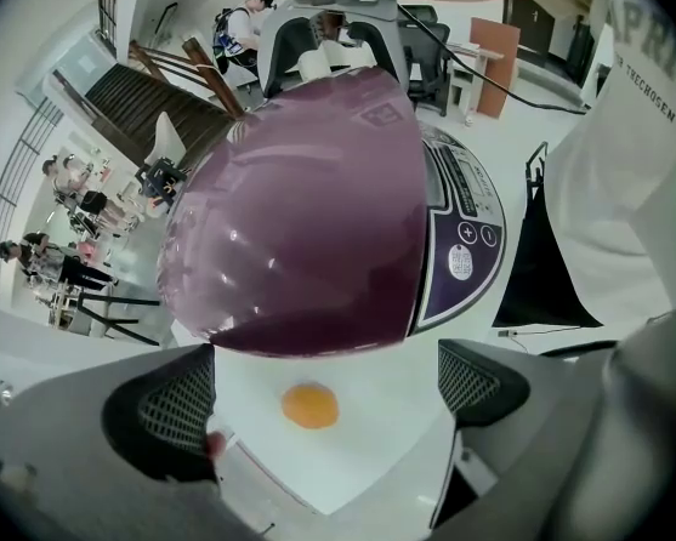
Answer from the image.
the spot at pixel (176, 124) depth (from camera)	169.0 centimetres
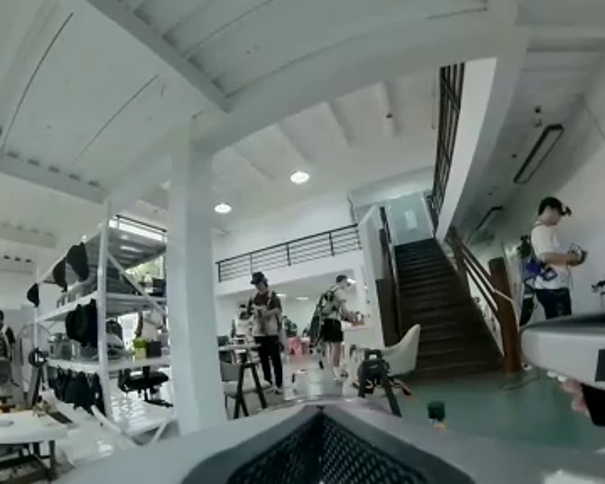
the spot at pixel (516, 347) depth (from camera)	202.5 centimetres
